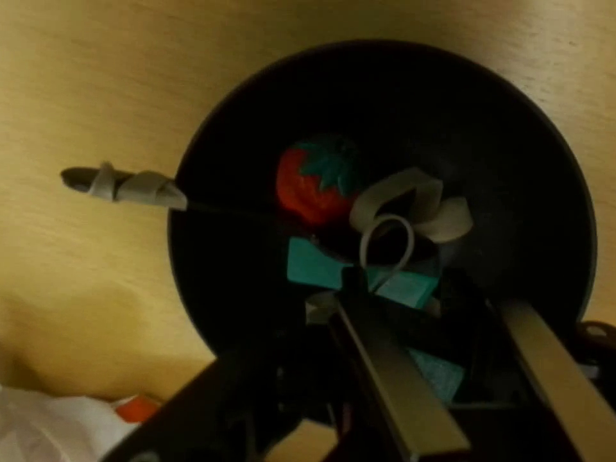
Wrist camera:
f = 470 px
Question: Calculate the distance from the spot at pixel x=14, y=115 to the spot at pixel x=341, y=188. Use centimetres. Roughly is fine. Number only.
Answer: 20

Question: Calculate the distance from the spot at pixel x=283, y=408 to the spot at pixel x=47, y=341. Use centimetres. Roughly is fine. Number only.
Answer: 28

Question: Calculate the distance from the spot at pixel x=535, y=392 to the spot at pixel x=68, y=155. Use centimetres. Roughly is fine. Number only.
Answer: 27

Question: What is the depth value of the spot at pixel x=47, y=341? Use centimetres. Roughly is fine. Number only.
Answer: 33

Question: Which has the larger depth value, the spot at pixel x=68, y=155 or the spot at pixel x=283, y=408?
Answer: spot at pixel x=68, y=155

Question: What's the z-distance of the spot at pixel x=535, y=392 from the camera? Use centimetres. Roughly is fine. Number only.
Answer: 9

Question: How far into the scene is the spot at pixel x=341, y=188, counting from the camera? Use centimetres. Roughly is fine. Number only.
Answer: 20

